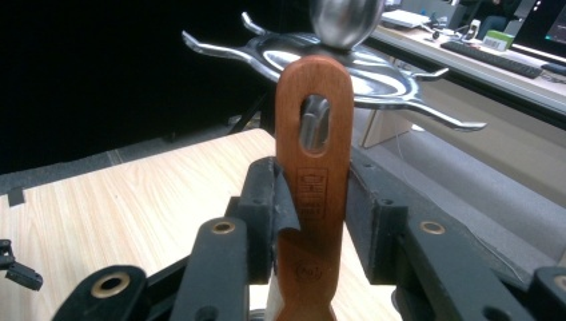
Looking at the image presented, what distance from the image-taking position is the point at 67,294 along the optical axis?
0.402 m

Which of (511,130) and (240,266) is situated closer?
(240,266)

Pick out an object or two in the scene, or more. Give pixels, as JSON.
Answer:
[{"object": "hook", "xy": [441, 118]}]

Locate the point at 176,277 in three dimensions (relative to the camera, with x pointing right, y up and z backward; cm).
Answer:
(-2.3, -2.6, -6.4)

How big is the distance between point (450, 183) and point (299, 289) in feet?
6.791

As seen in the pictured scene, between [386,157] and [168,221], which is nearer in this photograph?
[168,221]

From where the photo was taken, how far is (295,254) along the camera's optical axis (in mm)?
97

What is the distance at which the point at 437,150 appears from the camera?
84.62 inches

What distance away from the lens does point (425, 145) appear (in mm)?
2178

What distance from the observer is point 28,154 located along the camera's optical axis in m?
0.823

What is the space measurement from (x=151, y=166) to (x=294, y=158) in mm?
602

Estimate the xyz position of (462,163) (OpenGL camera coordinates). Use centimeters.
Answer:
(129.0, -2.6, -206.7)

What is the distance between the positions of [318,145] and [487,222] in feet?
6.460

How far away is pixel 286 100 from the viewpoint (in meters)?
0.082

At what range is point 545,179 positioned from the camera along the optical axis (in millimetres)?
1299

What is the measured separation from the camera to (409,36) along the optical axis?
5.039ft

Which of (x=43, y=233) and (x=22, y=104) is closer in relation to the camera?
(x=43, y=233)

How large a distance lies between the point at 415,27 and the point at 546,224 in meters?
1.392
